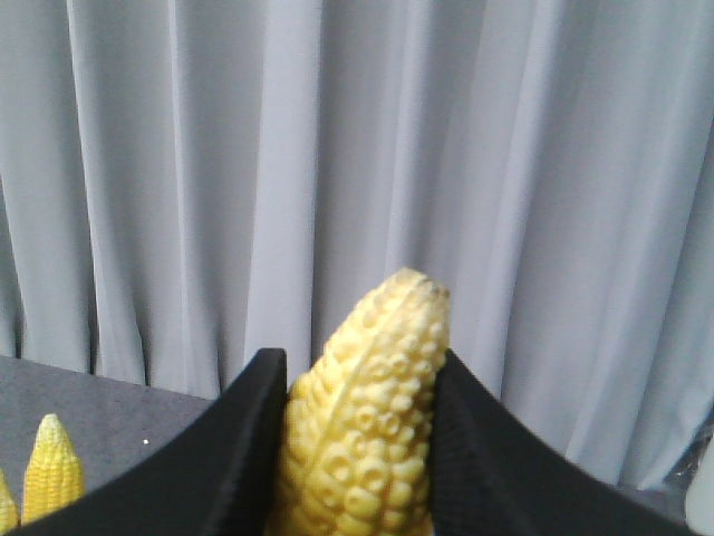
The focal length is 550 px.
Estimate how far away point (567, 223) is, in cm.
61.3
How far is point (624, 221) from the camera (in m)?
0.594
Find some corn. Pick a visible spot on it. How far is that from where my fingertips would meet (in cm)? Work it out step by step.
Where the fingertips would meet: at (357, 389), depth ≈ 12.0 cm
Corn: at (353, 479), depth ≈ 8.5 cm
Forward = object depth - fingertip depth = 8.5 - 12.0 = -3.5 cm
Right of the fingertips ≈ -0.1 cm
Down from the fingertips ≈ 0.5 cm
Straight-line distance = sqrt(forward^2 + right^2 + down^2) = sqrt((-3.5)^2 + (-0.1)^2 + 0.5^2) = 3.5 cm
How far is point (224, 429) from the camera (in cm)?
8.2
